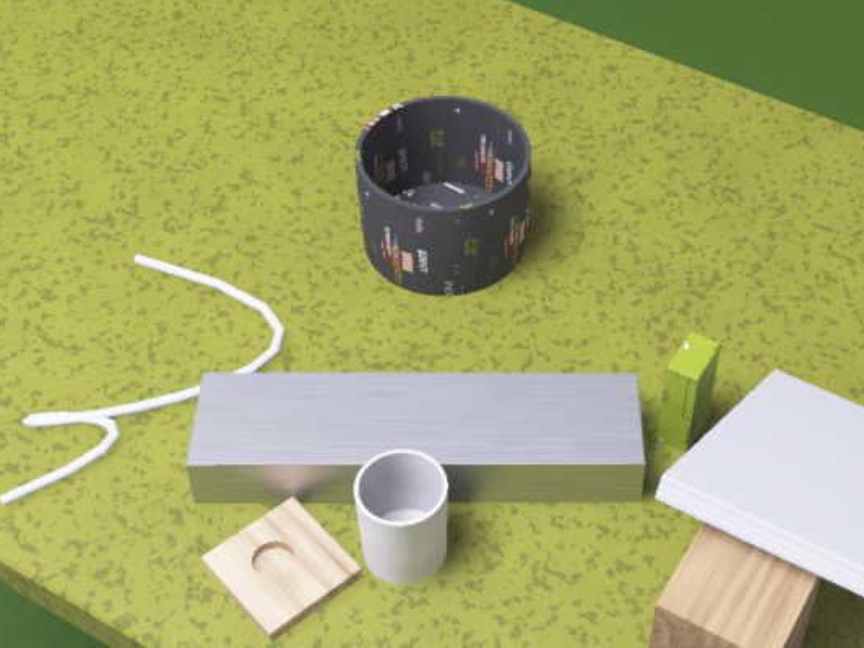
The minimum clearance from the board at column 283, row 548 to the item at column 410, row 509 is 0.2 inches.
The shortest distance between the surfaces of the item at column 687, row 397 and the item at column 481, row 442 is 0.5 inches.
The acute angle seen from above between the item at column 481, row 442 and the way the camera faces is 86°.
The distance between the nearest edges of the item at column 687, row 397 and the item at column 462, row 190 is 5.7 inches.
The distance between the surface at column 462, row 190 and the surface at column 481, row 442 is 9.5 inches.
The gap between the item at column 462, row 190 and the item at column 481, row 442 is 3.6 inches.
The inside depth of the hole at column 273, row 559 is 0.3 inches.
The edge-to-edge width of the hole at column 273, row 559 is 0.9 inches.
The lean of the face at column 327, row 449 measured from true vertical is 90°.
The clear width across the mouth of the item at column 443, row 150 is 4.0 inches.
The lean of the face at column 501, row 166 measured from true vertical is 1°.
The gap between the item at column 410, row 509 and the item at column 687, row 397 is 5.3 inches.
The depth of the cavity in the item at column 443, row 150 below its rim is 2.8 inches.
